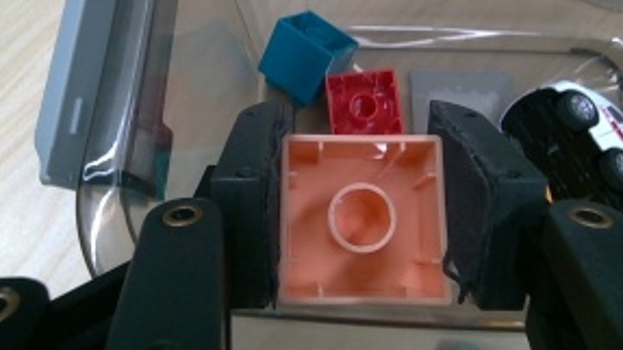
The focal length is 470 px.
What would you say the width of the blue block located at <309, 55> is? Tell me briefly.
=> The blue block located at <309, 55> is roughly 31 millimeters across.
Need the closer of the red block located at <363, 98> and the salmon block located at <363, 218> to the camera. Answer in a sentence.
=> Of the two, the red block located at <363, 98> and the salmon block located at <363, 218>, the one nearest the camera is the salmon block.
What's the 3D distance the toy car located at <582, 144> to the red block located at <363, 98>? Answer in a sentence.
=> The real-world distance between the toy car located at <582, 144> and the red block located at <363, 98> is approximately 91 millimeters.
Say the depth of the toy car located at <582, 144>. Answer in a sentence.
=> The camera's distance to the toy car located at <582, 144> comes out to 190 millimeters.
